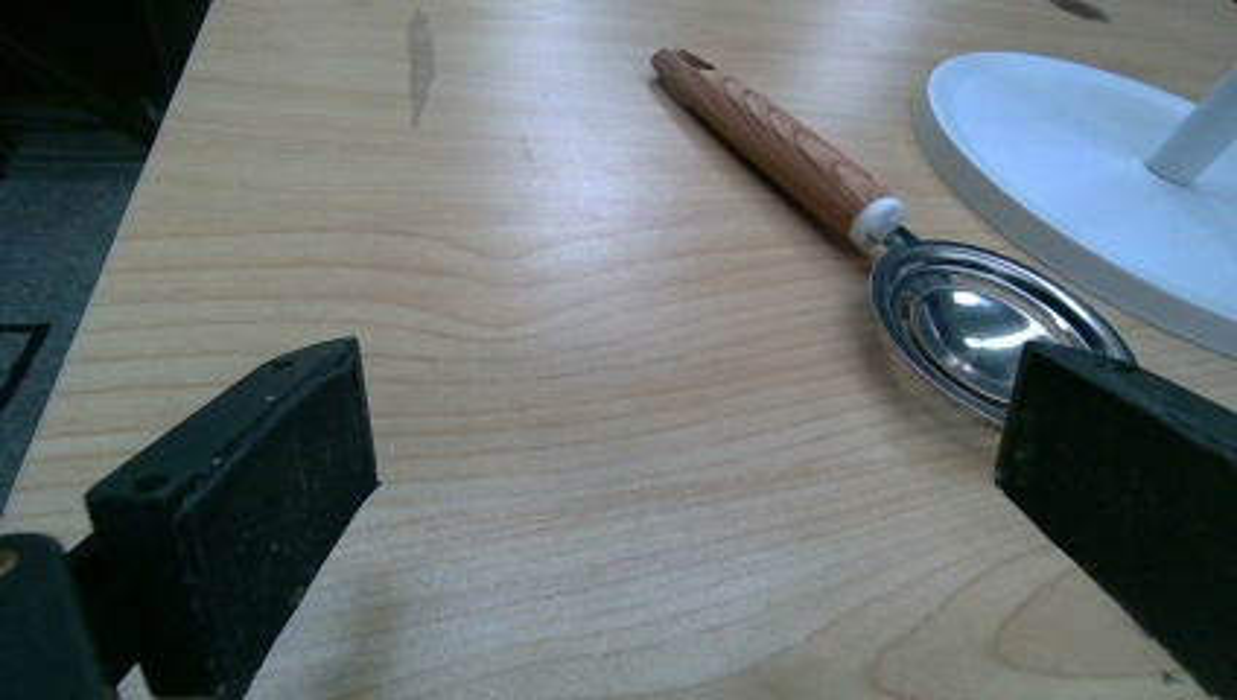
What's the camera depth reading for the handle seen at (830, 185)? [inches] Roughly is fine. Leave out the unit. 8
